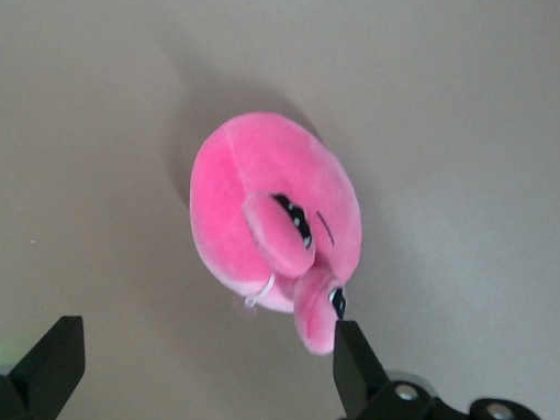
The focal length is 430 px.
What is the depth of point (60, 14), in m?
0.413
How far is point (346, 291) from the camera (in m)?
0.470
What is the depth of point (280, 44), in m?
0.396
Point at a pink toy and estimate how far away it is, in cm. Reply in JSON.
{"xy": [275, 210], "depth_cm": 27.6}
